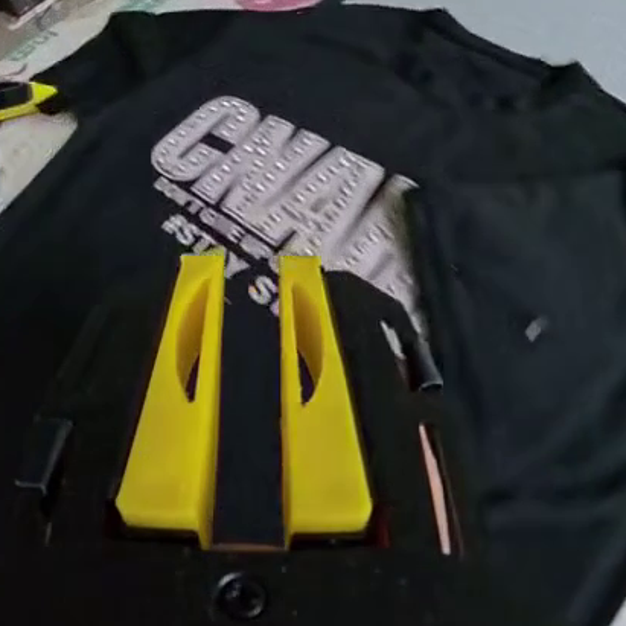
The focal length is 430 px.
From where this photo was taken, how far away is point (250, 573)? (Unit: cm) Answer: 5.2
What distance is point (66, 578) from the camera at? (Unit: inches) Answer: 1.8
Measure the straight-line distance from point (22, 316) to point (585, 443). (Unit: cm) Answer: 64.1
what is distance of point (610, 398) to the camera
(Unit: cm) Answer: 38.4
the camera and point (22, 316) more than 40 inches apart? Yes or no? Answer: No.
